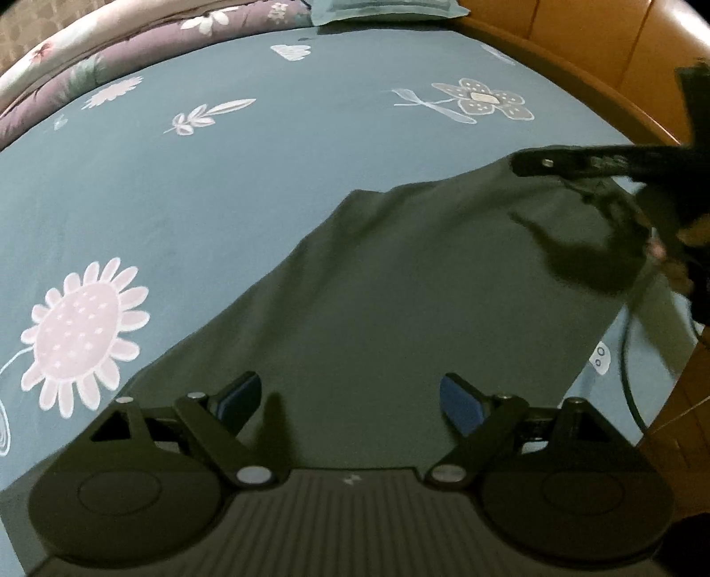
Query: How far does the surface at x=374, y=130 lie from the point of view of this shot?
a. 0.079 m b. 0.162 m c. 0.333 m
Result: c. 0.333 m
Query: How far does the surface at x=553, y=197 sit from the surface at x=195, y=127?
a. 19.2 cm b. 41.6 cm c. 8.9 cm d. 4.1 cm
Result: b. 41.6 cm
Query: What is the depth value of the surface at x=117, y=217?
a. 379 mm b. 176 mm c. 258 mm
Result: c. 258 mm
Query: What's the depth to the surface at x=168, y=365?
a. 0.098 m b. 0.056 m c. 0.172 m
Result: c. 0.172 m
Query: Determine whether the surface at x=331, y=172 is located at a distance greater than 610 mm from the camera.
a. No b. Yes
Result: a. No
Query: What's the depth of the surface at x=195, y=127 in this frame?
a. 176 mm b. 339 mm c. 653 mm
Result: b. 339 mm
